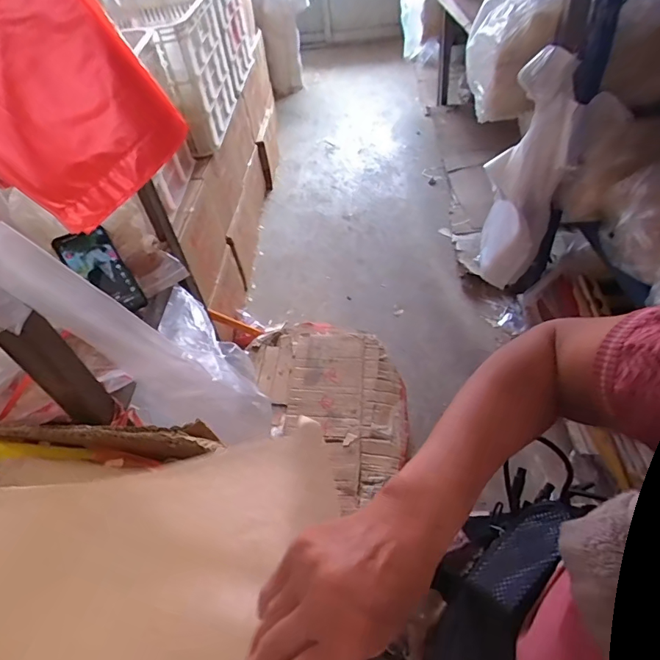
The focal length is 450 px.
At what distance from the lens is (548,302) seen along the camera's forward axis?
1111 mm

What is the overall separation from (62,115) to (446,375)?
103.9 centimetres

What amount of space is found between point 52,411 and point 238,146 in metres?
1.20

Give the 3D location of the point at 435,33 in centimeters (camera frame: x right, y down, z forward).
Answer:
(44.9, -126.2, 190.8)

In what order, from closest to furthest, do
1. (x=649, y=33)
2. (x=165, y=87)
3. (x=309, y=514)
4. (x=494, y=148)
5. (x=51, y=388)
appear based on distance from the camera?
(x=309, y=514), (x=51, y=388), (x=649, y=33), (x=165, y=87), (x=494, y=148)

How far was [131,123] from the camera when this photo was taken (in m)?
0.26

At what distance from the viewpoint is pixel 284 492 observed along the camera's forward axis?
14.44 inches

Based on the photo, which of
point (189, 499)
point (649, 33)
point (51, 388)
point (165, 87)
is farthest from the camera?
point (165, 87)

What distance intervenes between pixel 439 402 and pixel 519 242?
1.391 ft

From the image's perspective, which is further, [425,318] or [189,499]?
[425,318]

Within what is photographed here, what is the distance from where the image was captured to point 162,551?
1.180 ft

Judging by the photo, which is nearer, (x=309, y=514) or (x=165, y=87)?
(x=309, y=514)

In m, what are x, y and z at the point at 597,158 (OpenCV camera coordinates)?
(0.528, -0.339, 0.886)

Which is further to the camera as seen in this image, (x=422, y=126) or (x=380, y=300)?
(x=422, y=126)

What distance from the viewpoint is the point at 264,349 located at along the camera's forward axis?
1.10 m

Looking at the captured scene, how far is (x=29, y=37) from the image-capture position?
0.753ft

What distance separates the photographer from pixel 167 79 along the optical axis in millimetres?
1098

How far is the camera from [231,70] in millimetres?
1457

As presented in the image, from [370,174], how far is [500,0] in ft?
2.99

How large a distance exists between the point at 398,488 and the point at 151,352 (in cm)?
31.6

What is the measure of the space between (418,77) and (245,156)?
54.51 inches

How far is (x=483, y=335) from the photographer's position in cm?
125.0

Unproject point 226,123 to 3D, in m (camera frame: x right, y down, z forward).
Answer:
(-0.313, -0.628, 1.362)
